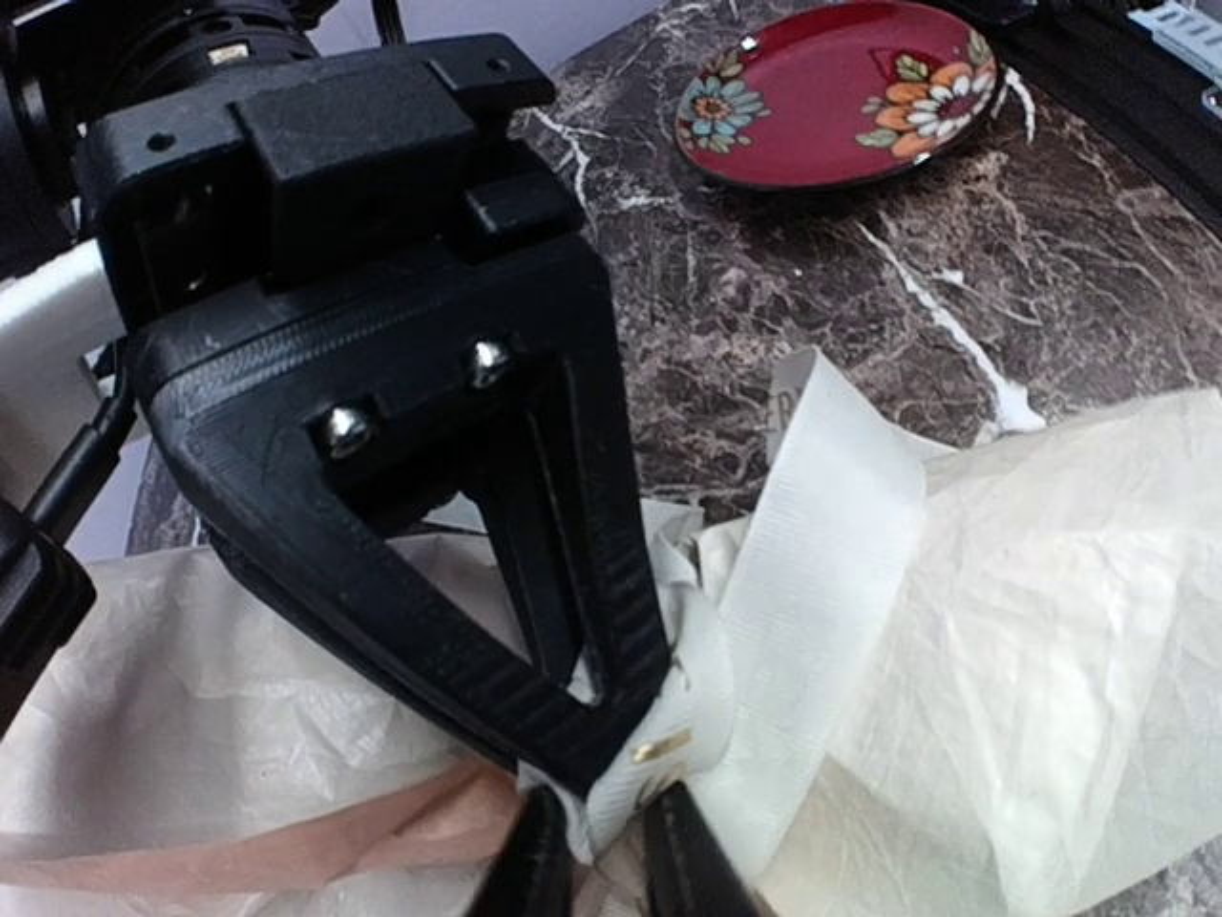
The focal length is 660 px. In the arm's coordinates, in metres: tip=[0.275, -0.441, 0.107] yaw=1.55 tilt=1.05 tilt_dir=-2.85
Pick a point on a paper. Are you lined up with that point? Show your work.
Paper: pixel (1089, 612)
Where the gripper would land if lowered straight down: (768, 805)
Gap right in the image ≈ 0.076 m
Gap up in the image ≈ 0.018 m
Image right, in the arm's axes = (cos(yaw), sin(yaw)) = (cos(1.55), sin(1.55)) = (0.021, 1.000)
Image up, in the arm's axes = (-sin(yaw), cos(yaw)) = (-1.000, 0.021)
Move = gap right × image right + gap up × image up = 0.076 × (0.021, 1.000) + 0.018 × (-1.000, 0.021) = (-0.016, 0.076) m
Goal = tip + move = (0.275, -0.441) + (-0.016, 0.076) = (0.259, -0.365) m
Distance to move = √((-0.016)² + 0.076²) = 0.078 m
Lined up (within 0.02 m)? 0.078 ≥ 0.02, so no
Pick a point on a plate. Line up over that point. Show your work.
Plate: pixel (841, 86)
Where the gripper would land if lowered straight down: (768, 805)
Gap right in the image ≈ 0.091 m
Gap up in the image ≈ 0.289 m
Image right, in the arm's axes = (cos(yaw), sin(yaw)) = (cos(1.55), sin(1.55)) = (0.021, 1.000)
Image up, in the arm's axes = (-sin(yaw), cos(yaw)) = (-1.000, 0.021)
Move = gap right × image right + gap up × image up = 0.091 × (0.021, 1.000) + 0.289 × (-1.000, 0.021) = (-0.287, 0.097) m
Goal = tip + move = (0.275, -0.441) + (-0.287, 0.097) = (-0.012, -0.344) m
Distance to move = √((-0.287)² + 0.097²) = 0.303 m
Lined up already (within 0.02 m)? 0.303 ≥ 0.02, so no
